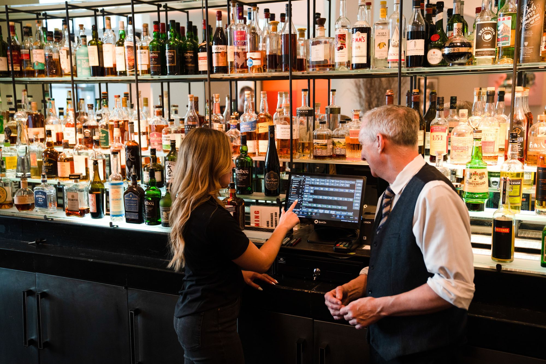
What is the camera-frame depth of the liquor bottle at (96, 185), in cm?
302.3
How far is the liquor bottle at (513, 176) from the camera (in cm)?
200.0
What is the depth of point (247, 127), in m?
2.680
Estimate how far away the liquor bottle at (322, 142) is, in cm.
251.8
